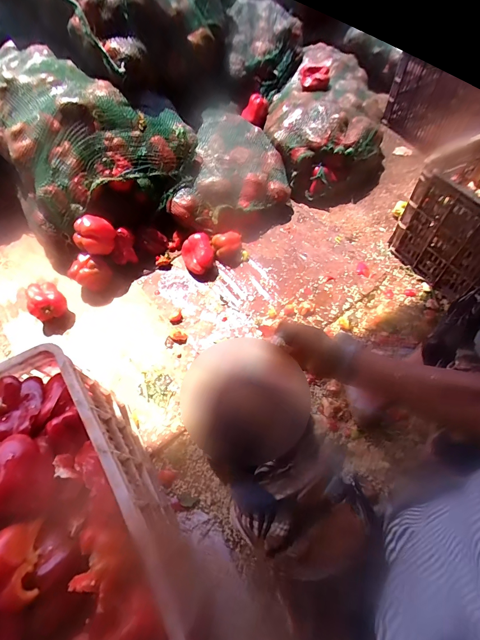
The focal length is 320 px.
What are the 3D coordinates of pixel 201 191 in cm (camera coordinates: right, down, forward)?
(-12.6, -42.4, 106.7)

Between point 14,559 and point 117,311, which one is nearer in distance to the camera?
point 14,559

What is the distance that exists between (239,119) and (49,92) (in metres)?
0.554

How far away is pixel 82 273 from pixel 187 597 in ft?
2.660

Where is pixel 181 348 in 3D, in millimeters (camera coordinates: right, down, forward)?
(-161, 78, 898)

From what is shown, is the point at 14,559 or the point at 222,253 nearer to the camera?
the point at 14,559

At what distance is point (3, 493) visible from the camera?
0.407m

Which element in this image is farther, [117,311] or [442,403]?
[117,311]

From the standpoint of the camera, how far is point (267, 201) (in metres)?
1.110

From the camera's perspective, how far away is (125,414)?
76.8cm

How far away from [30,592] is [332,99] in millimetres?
1485

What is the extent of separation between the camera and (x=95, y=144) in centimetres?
88.0

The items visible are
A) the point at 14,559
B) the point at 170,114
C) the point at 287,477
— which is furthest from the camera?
the point at 170,114

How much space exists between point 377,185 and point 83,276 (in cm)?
112.7

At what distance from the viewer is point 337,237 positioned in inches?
44.14

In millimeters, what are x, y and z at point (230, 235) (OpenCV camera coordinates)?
(-29, -266, 1016)

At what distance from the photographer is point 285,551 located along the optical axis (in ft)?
1.053

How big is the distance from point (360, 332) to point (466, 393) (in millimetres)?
514

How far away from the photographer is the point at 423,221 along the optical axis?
3.059ft

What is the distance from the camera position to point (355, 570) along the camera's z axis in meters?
0.340

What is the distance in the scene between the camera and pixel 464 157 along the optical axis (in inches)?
37.47

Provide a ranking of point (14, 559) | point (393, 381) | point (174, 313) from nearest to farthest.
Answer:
1. point (14, 559)
2. point (393, 381)
3. point (174, 313)

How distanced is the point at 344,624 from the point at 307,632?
0.039 m
